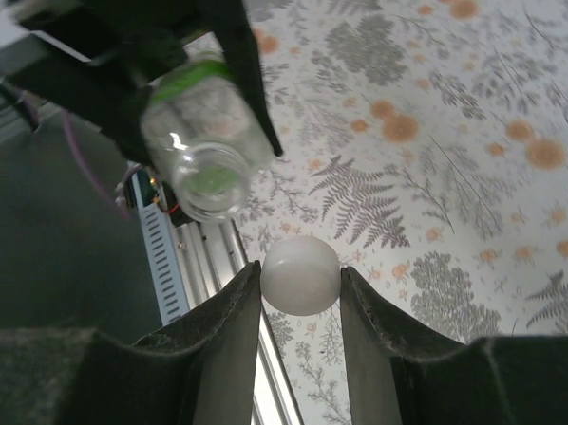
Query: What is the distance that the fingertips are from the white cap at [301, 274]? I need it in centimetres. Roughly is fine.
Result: 1
